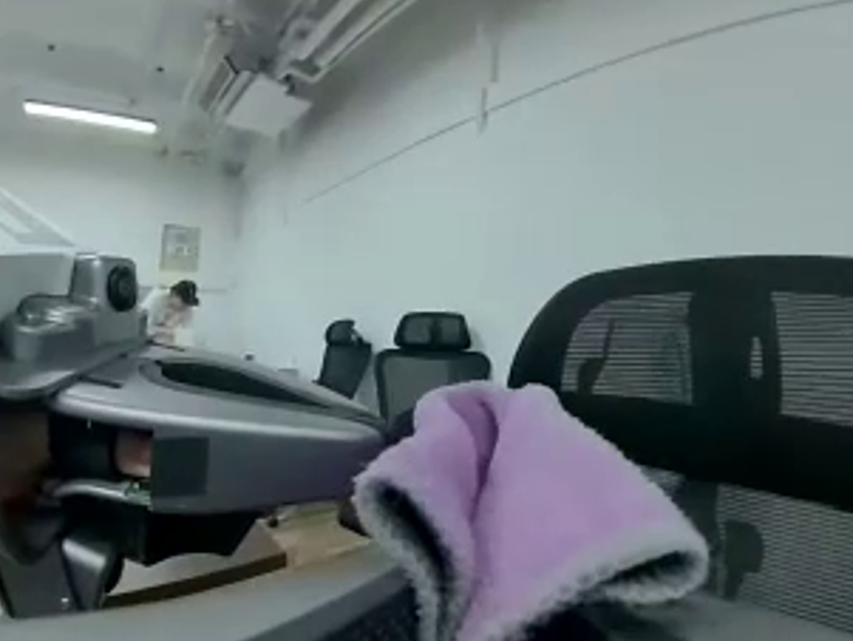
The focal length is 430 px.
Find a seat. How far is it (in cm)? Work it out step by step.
Position in the image: (429, 358)
Endpoints: (377, 380), (469, 337)
Size in pixels = √((469 − 377)² + (380 − 337)²) = 102 px
Actual size ≈ 46.6 cm
Distance = focal length × actual size ÷ size in pixels = 430 × 46.6 ÷ 102 = 196.5 cm
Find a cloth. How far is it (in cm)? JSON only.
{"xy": [511, 520], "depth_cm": 8.6}
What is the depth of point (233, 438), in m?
0.114
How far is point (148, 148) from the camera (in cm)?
397.0
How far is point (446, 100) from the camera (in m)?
2.169
